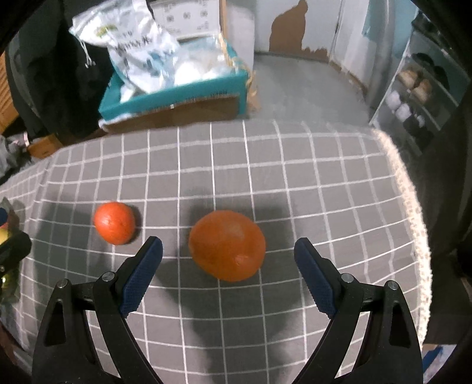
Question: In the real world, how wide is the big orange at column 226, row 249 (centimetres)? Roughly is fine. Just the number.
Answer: 6

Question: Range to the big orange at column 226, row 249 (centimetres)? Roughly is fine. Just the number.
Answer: 12

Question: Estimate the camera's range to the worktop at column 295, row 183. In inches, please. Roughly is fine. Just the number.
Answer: 8

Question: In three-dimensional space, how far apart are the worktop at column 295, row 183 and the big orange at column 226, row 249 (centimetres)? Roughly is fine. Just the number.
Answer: 12

